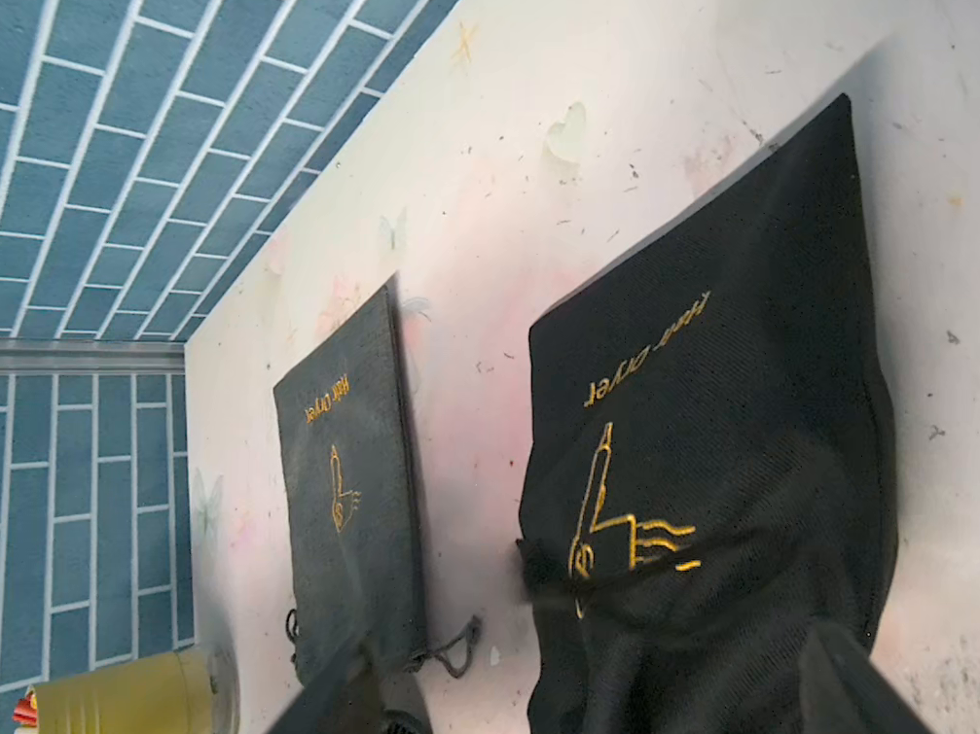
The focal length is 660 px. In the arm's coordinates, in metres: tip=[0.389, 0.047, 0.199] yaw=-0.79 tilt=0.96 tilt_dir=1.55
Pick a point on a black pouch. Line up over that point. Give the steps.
Black pouch: pixel (712, 466)
Going straight down, the gripper lands at: (966, 509)
Error right in the image ~ -0.057 m
Error up in the image ~ 0.014 m
Image right, in the arm's axes = (cos(yaw), sin(yaw)) = (cos(-0.79), sin(-0.79)) = (0.704, -0.710)
Image up, in the arm's axes = (-sin(yaw), cos(yaw)) = (0.710, 0.704)
Move = error right * image right + error up * image up = -0.057 * (0.704, -0.710) + 0.014 * (0.710, 0.704) = (-0.030, 0.050) m
New position = tip + move = (0.389, 0.047) + (-0.030, 0.050) = (0.359, 0.097) m
Distance to move = sqrt((-0.030)**2 + 0.050**2) = 0.058 m
Lined up before moving (within 0.02 m)? 0.058 >= 0.02, so no
